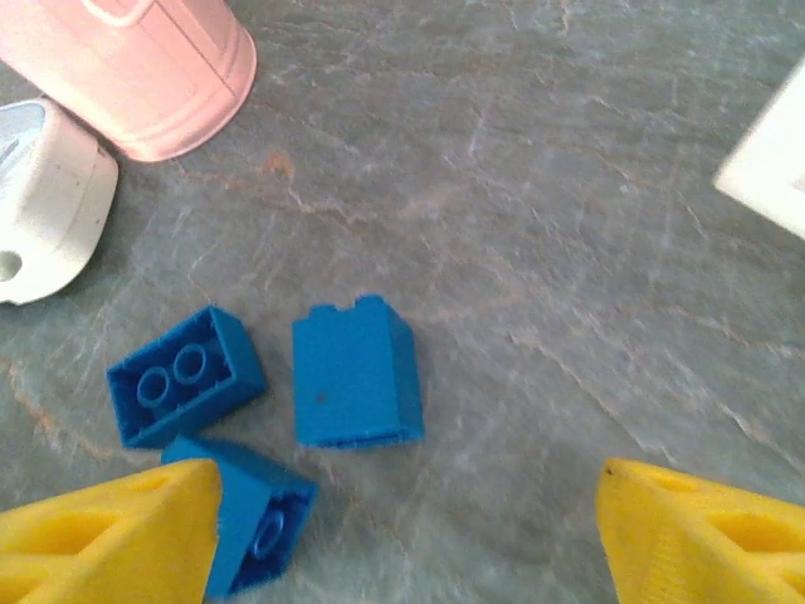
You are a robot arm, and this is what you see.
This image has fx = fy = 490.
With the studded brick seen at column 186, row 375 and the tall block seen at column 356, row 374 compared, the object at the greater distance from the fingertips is the studded brick.
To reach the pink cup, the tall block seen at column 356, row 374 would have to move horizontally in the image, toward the left.
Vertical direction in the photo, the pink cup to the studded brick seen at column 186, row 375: down.
